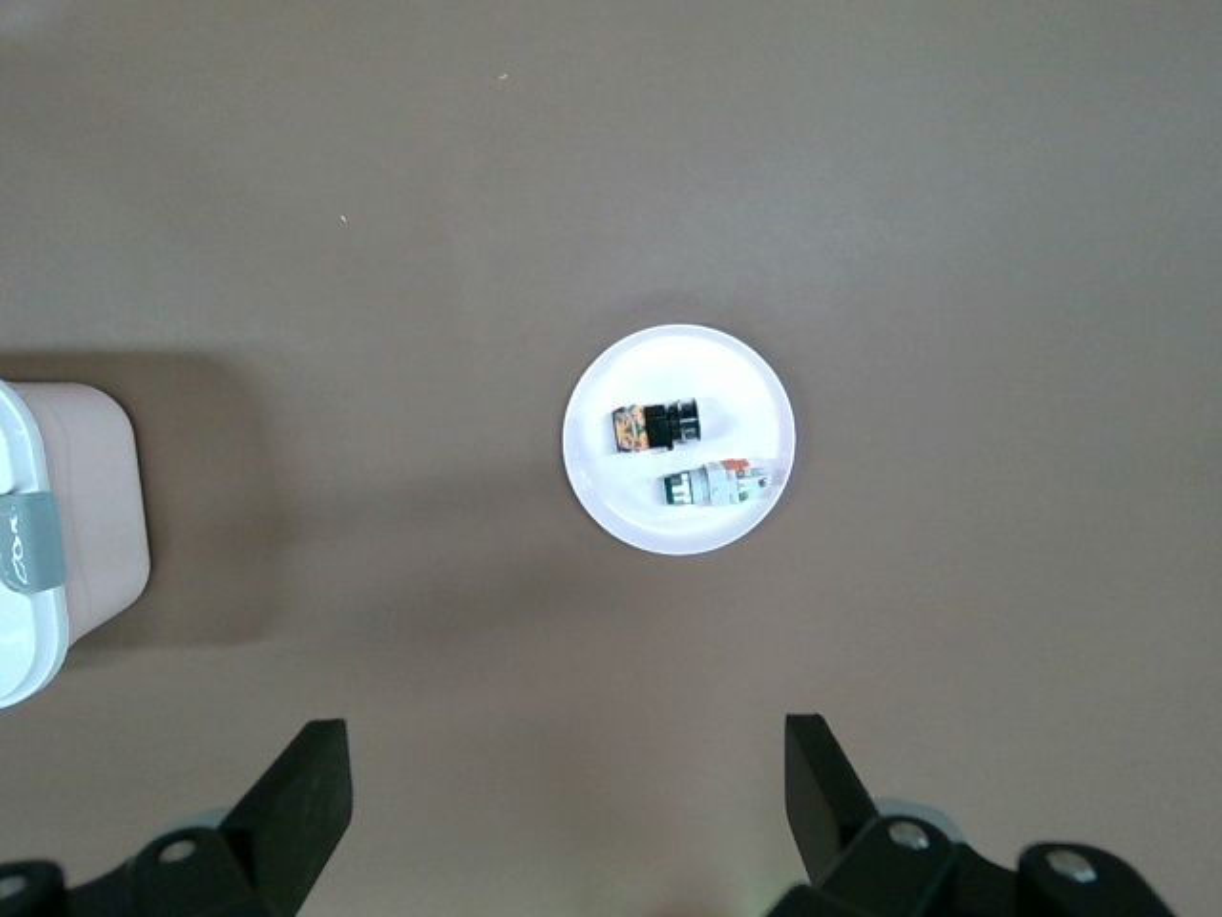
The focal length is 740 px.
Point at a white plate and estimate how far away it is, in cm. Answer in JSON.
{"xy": [663, 363], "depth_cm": 59.3}
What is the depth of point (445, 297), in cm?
59.5
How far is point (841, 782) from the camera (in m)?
0.120
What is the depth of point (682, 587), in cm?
62.4
